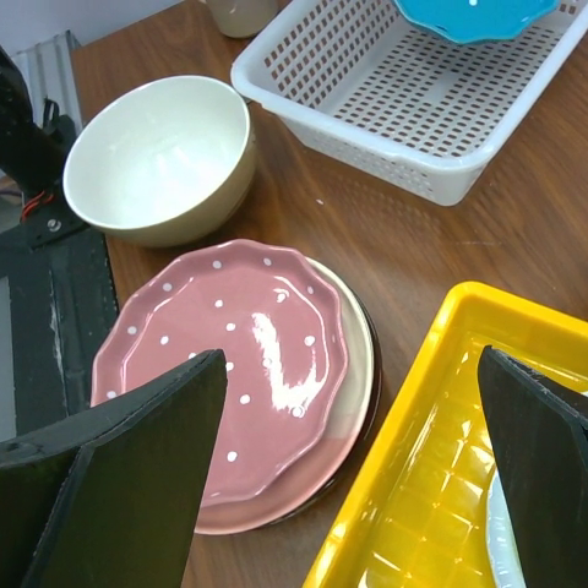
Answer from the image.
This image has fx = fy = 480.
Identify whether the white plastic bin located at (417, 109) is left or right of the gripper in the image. right
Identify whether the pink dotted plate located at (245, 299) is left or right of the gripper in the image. left
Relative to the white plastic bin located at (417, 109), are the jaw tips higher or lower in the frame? lower
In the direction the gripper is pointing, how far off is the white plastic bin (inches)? 16
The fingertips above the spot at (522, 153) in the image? no
